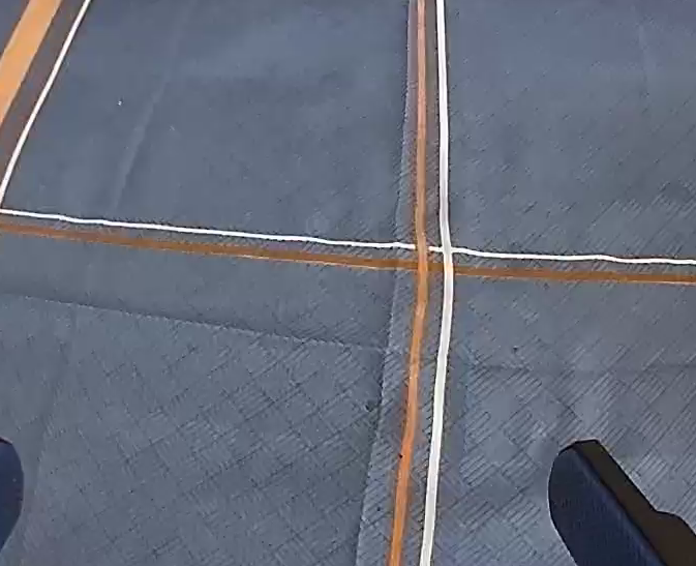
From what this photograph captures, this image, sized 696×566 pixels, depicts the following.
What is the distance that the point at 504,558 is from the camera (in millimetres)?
189

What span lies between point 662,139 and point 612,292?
0.274 feet

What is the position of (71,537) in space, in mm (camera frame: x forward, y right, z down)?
(198, -96, 92)

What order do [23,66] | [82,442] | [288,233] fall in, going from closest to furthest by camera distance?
[82,442] → [288,233] → [23,66]

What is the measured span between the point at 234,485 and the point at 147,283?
88mm

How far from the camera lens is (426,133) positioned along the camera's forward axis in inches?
10.41

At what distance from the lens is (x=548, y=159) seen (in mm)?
255

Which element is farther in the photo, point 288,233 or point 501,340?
point 288,233

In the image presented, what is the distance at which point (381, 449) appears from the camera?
20.8 centimetres

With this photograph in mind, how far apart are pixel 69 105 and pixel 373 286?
0.182m

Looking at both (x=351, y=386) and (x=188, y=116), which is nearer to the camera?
(x=351, y=386)

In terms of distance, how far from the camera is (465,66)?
279 mm

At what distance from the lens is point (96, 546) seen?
196 mm

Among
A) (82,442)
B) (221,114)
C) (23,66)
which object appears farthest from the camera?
(23,66)

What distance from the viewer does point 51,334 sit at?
233 mm

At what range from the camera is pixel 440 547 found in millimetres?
192

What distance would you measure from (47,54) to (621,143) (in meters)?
0.300

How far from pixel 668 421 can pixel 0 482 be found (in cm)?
20.8

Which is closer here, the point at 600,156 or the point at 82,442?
the point at 82,442

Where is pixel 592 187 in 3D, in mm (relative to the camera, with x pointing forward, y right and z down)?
(248, 102, -38)

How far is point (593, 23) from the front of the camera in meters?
0.286

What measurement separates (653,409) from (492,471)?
6.4 cm

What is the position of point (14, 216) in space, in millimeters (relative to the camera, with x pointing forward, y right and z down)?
(260, -151, -29)
